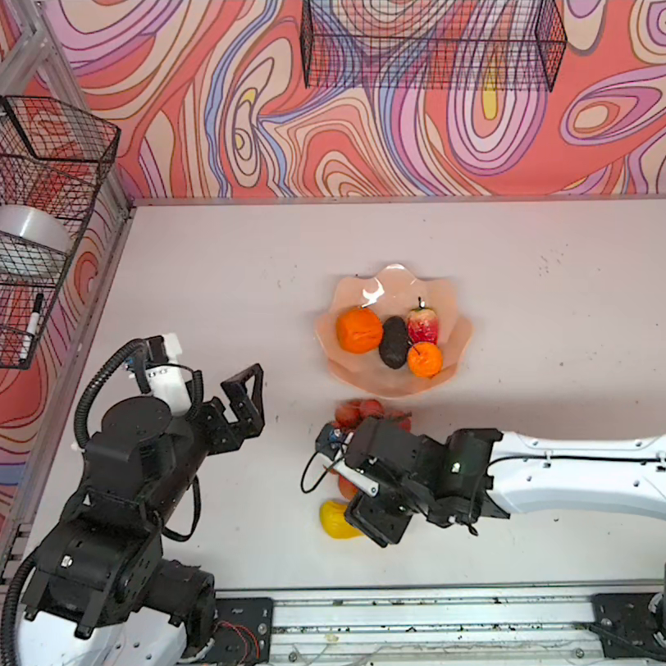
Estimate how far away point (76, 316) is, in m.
1.100
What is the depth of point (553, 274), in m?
1.125
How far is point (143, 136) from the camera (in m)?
1.157
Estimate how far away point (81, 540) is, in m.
0.488
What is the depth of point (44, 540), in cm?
49.9
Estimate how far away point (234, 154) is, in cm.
119.4
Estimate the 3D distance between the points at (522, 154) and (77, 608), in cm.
102.0
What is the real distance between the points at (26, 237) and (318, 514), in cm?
51.3
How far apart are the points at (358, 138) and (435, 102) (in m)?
0.164
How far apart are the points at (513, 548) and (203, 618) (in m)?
0.405
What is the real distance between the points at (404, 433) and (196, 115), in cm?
77.1
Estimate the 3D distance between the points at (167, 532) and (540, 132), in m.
0.930
